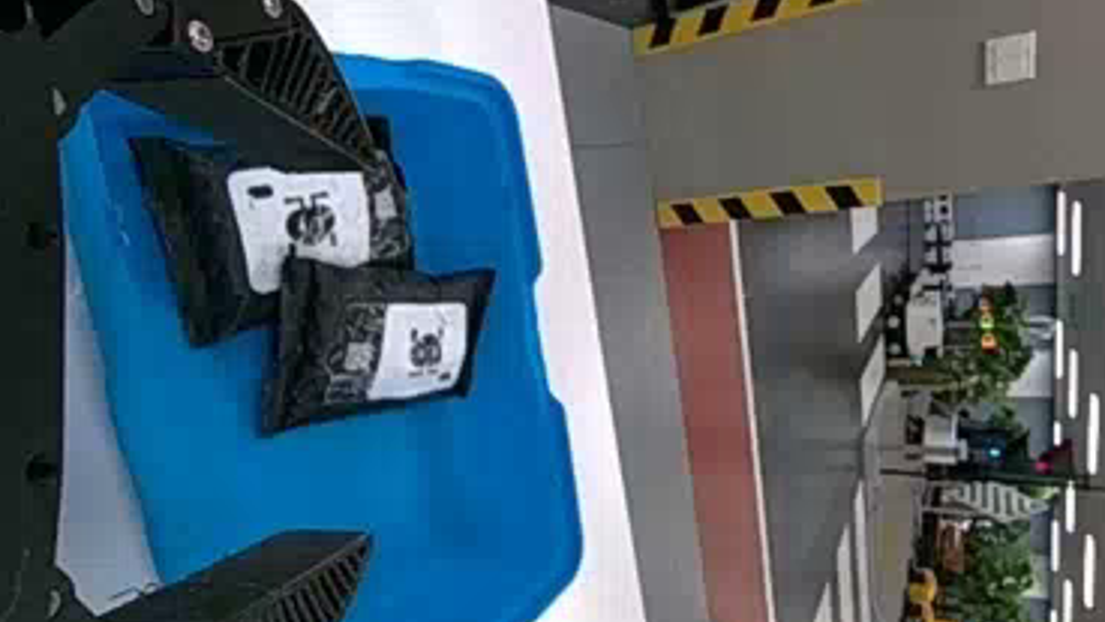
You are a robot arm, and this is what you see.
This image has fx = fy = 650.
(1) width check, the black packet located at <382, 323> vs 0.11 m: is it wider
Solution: no
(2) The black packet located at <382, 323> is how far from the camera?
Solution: 34.4 cm
